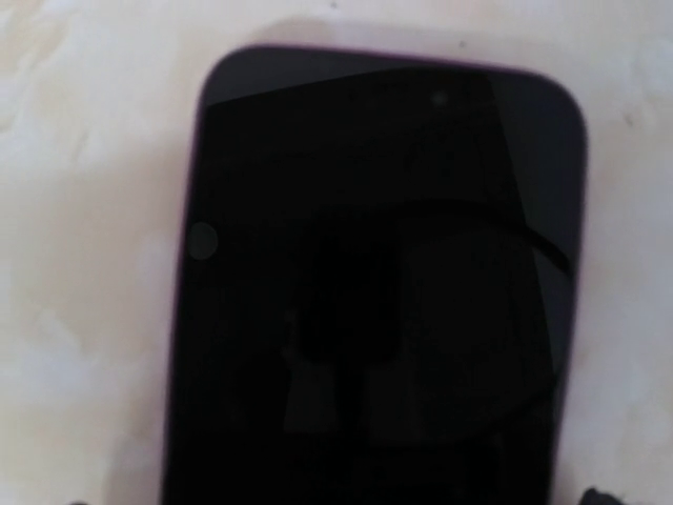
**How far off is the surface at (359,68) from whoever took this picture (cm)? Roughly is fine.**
9 cm

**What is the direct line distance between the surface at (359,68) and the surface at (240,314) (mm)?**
48 mm

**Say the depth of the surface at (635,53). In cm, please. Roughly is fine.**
10 cm

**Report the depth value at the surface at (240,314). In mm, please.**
92 mm

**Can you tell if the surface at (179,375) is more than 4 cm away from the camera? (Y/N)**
Y

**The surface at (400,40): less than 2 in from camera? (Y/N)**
N

